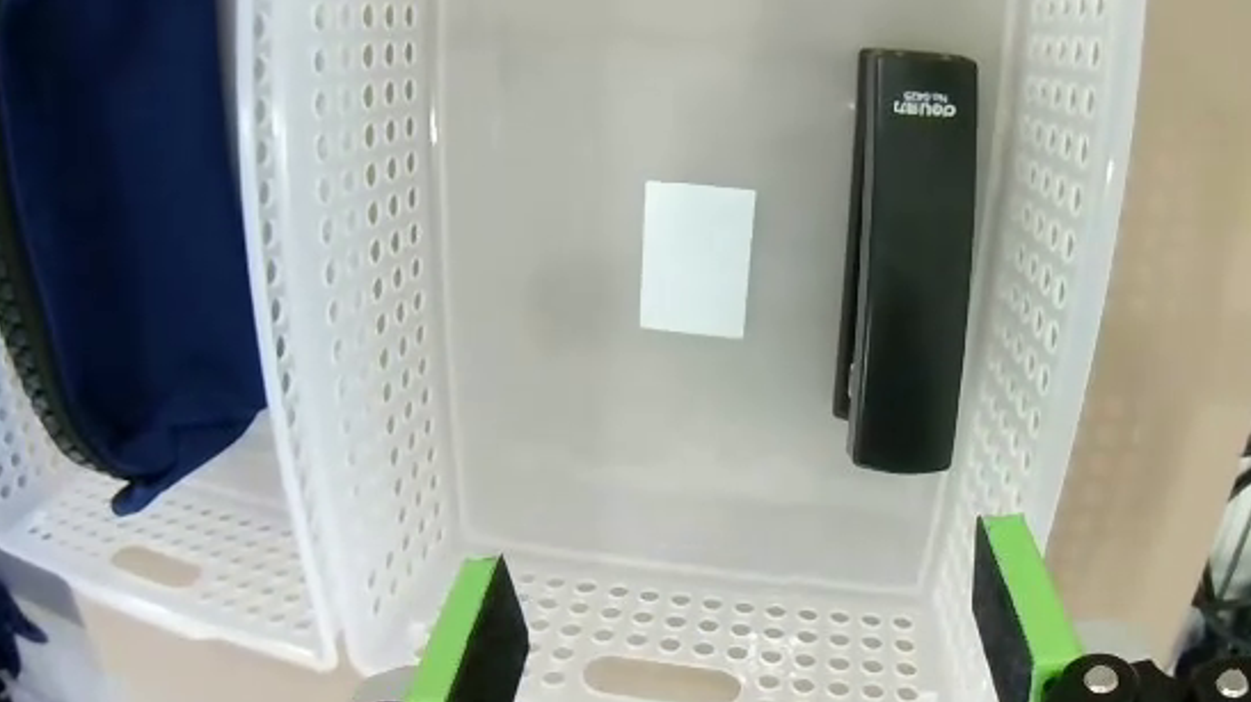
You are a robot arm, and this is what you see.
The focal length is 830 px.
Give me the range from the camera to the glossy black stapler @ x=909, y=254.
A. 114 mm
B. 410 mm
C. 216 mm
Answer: C.
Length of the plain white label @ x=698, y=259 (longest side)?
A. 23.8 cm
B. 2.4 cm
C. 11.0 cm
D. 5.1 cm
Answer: D.
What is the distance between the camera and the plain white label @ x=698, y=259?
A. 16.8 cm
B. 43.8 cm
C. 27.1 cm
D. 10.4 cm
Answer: C.
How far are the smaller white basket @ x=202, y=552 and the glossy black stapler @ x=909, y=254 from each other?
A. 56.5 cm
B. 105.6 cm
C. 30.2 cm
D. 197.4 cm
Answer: C.
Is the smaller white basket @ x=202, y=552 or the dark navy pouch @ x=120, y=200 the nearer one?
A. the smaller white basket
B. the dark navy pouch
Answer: B.
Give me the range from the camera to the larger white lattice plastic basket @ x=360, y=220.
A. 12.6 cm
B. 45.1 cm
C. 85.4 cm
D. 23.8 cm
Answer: D.
